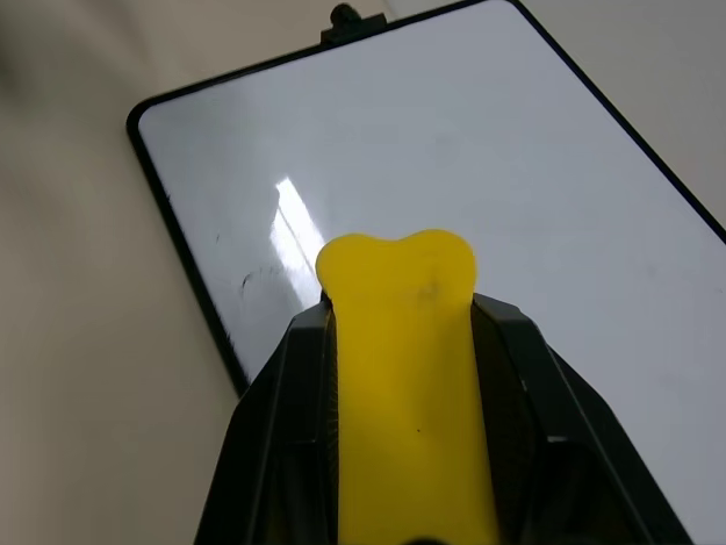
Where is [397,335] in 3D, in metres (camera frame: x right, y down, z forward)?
(0.007, 0.012, 0.091)

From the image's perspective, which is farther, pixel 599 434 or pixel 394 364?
pixel 394 364

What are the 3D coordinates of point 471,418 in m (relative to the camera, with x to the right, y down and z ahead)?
(0.020, 0.027, 0.083)

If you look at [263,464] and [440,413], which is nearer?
[263,464]

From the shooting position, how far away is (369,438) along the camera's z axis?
82 mm

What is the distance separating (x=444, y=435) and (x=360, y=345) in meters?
0.023

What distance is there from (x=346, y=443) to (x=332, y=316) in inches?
0.96

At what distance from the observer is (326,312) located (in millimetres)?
93

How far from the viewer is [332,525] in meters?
0.067

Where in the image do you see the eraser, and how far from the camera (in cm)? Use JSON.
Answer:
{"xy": [410, 392], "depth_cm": 8.6}

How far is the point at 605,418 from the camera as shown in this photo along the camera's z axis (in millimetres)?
65

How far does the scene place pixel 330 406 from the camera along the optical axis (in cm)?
6.8

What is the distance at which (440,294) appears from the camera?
0.315 ft

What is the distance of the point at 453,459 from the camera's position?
0.080 m

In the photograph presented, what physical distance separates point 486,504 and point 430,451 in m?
0.013

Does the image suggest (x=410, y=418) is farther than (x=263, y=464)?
Yes

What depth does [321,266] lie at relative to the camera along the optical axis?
0.327 feet
